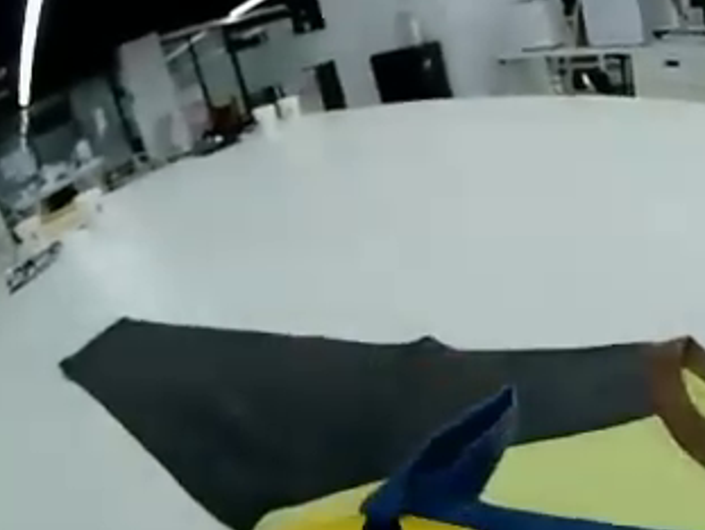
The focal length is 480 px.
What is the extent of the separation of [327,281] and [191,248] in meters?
0.27

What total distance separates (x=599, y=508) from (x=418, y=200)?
39.2 cm

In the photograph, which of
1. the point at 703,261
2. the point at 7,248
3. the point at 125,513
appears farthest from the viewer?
the point at 7,248

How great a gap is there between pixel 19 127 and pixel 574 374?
6.52 m

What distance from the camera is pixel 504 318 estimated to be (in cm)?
27.8

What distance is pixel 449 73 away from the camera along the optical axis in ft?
8.41

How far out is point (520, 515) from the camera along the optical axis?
15.5 centimetres

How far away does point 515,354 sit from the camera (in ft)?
0.80

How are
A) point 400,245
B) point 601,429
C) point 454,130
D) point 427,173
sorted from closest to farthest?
point 601,429 < point 400,245 < point 427,173 < point 454,130

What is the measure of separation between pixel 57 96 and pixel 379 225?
240.35 inches

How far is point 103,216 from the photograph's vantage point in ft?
3.44

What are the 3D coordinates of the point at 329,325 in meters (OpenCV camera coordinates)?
(-0.016, 0.041, 0.326)

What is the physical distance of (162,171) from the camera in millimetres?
1402

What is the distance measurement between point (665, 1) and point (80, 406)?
15.125ft

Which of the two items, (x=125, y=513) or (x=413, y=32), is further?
(x=413, y=32)

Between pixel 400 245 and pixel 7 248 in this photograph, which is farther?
pixel 7 248

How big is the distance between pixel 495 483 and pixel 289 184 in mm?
605

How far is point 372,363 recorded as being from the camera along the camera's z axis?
272 mm

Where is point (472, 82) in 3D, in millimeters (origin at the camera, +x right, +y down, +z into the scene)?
(666, -1055, 2547)

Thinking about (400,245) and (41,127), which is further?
(41,127)

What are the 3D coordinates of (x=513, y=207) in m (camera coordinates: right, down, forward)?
(0.148, -0.055, 0.426)

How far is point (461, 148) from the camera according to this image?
0.65 metres

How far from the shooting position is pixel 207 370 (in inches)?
12.37
